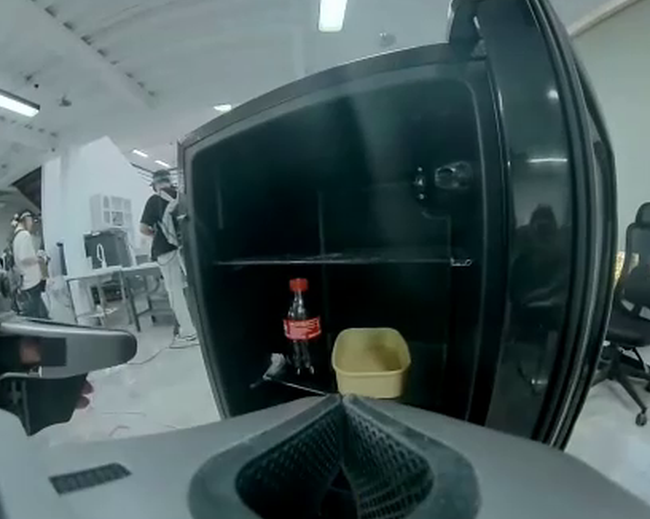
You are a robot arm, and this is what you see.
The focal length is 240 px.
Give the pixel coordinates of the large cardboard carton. Can't see any large cardboard carton
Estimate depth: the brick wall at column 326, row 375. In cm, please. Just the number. Not in frame
